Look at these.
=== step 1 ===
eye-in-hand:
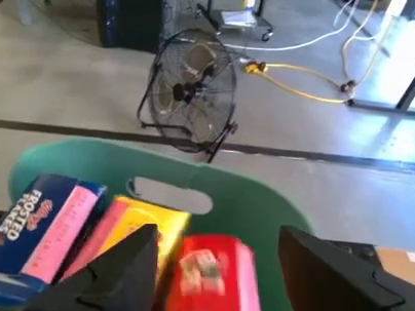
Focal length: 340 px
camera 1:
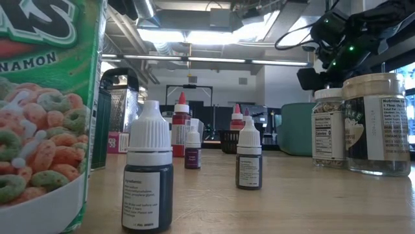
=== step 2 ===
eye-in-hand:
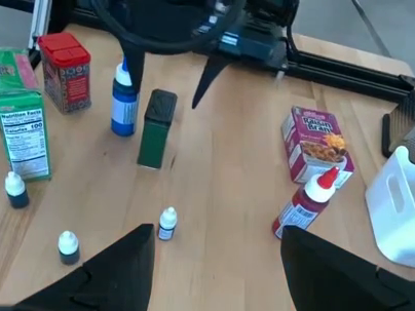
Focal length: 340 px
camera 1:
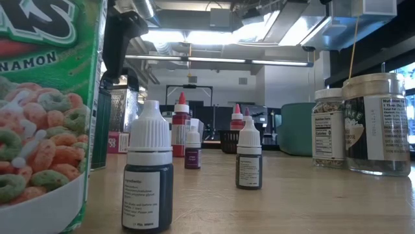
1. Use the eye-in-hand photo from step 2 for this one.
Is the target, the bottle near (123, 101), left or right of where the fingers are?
left
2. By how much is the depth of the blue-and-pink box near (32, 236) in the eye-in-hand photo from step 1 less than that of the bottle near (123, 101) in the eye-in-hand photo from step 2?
26.1 centimeters
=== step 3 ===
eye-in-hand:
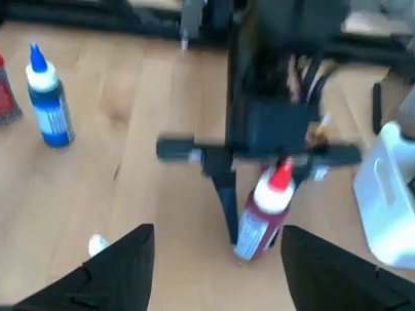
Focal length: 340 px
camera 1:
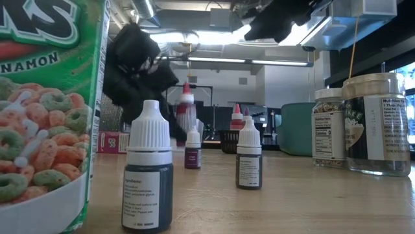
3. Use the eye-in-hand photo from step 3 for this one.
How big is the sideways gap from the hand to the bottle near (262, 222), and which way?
4.6 centimeters right
